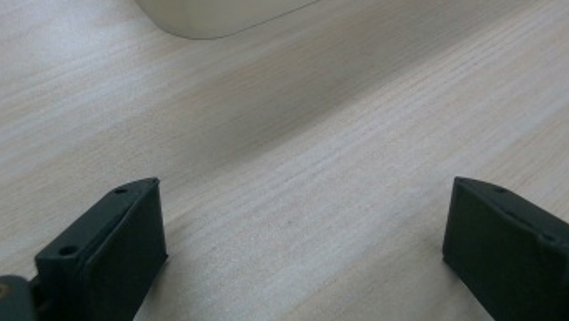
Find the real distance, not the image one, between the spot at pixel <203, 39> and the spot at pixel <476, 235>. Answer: about 12.2 cm
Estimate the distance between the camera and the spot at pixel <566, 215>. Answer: about 11.3 cm
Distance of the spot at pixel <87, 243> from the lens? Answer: about 6.0 cm
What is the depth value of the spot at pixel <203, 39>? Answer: about 14.9 cm
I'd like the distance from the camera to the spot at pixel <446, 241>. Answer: about 10.3 cm
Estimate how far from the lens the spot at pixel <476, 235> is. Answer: about 7.8 cm
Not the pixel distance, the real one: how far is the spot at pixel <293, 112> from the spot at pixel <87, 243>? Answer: about 8.6 cm
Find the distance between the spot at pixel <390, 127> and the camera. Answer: about 12.8 cm
